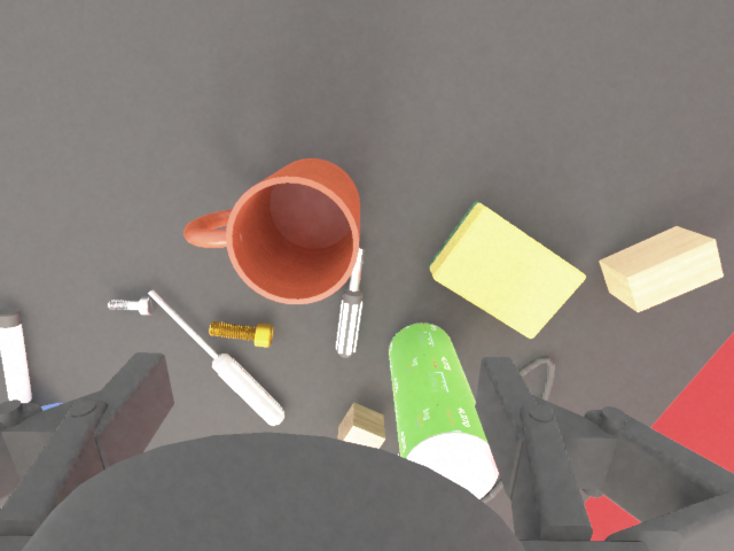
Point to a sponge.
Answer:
(504, 271)

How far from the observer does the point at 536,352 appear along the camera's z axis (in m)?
0.35

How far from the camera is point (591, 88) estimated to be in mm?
279

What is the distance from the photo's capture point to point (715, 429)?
578mm

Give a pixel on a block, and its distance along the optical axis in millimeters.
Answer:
(362, 426), 345 millimeters

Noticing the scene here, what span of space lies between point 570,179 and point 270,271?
8.76 inches

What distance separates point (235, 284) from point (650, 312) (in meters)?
0.34

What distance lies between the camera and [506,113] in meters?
0.28

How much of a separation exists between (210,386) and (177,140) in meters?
0.20

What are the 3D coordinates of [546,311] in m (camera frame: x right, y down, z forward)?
(0.133, 0.027, 0.307)

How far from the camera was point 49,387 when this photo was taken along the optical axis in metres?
0.36

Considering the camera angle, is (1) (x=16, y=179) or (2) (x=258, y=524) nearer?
(2) (x=258, y=524)

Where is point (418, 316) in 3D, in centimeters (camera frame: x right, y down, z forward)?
(4.2, 3.3, 33.8)

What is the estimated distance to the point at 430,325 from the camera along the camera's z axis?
1.093 ft

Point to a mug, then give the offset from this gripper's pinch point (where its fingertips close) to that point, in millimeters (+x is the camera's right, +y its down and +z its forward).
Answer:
(290,232), offset (-46, -60, 199)

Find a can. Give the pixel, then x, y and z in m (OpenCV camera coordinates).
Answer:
[438, 409], at (0.041, 0.076, 0.236)

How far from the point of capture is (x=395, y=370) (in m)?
0.30

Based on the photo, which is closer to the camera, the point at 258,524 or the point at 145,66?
the point at 258,524

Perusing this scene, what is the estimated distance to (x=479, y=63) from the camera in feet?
0.90

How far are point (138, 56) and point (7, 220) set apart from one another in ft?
0.52

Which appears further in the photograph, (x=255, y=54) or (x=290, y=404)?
(x=290, y=404)

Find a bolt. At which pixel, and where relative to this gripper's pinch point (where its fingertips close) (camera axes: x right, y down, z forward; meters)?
(244, 332), offset (-0.085, 0.017, 0.218)

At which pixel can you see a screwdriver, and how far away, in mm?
(351,311), 319 mm
